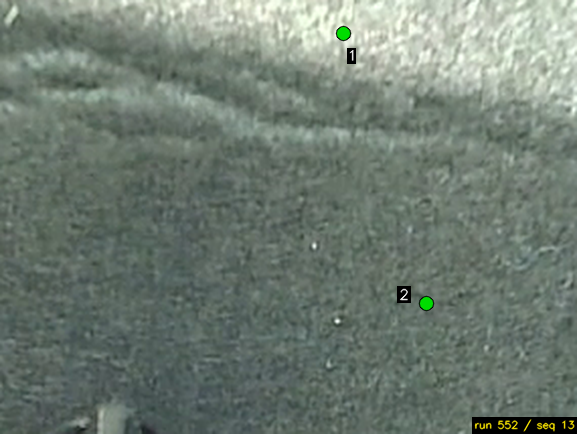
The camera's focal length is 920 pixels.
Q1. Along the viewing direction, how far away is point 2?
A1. around 163 mm

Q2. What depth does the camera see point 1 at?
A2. around 141 mm

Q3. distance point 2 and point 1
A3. around 50 mm

